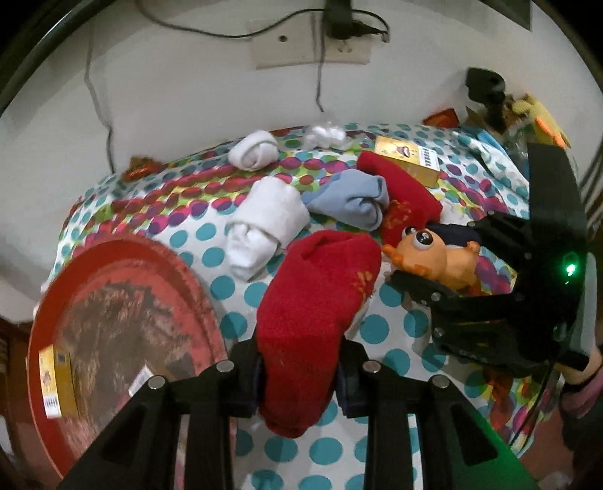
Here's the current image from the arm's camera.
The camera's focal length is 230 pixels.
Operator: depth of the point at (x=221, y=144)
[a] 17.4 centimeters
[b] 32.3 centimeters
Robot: b
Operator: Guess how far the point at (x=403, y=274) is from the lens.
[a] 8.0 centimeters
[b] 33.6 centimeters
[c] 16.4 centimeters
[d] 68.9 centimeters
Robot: c
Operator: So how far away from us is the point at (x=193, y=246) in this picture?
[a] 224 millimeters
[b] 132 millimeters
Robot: a
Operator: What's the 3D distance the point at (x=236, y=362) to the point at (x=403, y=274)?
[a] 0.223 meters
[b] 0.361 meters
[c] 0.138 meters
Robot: c
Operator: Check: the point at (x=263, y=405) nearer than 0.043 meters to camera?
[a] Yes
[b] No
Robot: b
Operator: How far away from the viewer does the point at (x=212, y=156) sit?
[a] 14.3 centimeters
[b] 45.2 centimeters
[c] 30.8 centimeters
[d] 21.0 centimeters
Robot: c
